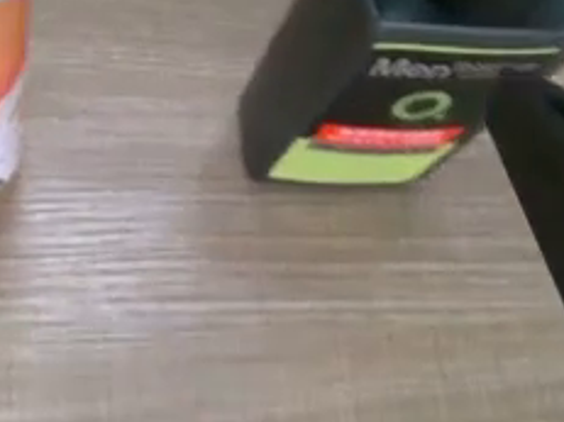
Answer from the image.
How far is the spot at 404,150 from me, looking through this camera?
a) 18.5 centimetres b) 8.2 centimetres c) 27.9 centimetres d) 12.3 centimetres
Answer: c)
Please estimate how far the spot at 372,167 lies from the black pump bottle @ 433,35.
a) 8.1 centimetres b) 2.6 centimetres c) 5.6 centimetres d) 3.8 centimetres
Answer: a)
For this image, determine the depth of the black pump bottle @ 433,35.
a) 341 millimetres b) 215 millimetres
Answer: b)
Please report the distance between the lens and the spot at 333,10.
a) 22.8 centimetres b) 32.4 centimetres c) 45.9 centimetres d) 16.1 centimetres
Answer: a)
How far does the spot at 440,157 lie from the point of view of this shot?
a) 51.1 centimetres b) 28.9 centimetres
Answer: b)
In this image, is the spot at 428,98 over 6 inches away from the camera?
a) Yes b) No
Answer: a)
